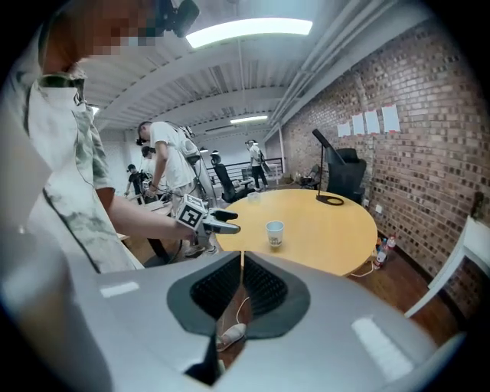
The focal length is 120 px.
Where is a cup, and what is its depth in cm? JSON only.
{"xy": [274, 227], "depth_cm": 46.1}
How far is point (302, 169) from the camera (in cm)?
318.9
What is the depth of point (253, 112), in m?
3.86
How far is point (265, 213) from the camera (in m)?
0.72
